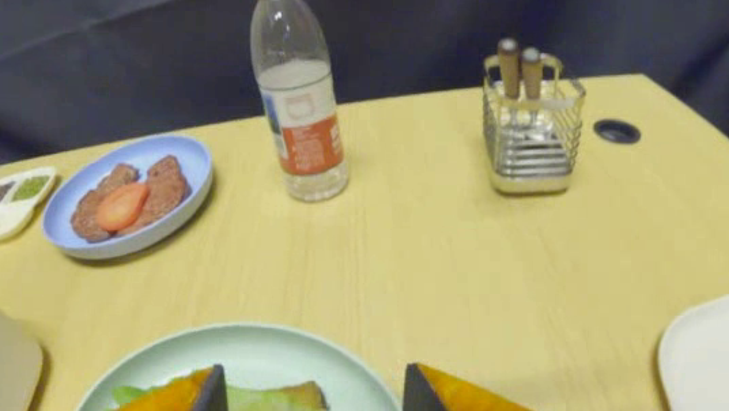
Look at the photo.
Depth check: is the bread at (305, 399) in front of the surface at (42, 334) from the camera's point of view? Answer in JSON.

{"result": true}

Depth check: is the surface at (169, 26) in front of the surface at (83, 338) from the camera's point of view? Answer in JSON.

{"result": false}

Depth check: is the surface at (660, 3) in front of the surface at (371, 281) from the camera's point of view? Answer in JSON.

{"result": false}

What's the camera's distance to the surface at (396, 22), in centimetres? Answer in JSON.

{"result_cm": 62.8}

